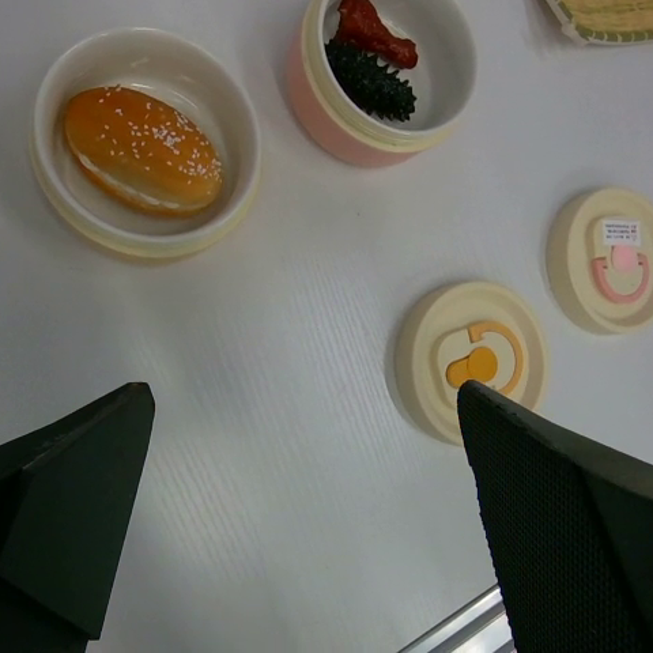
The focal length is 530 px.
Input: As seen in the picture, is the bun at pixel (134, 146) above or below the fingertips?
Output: In the picture, the bun at pixel (134, 146) is above the fingertips.
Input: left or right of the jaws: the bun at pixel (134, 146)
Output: That's left.
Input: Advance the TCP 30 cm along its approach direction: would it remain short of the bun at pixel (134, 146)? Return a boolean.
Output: False
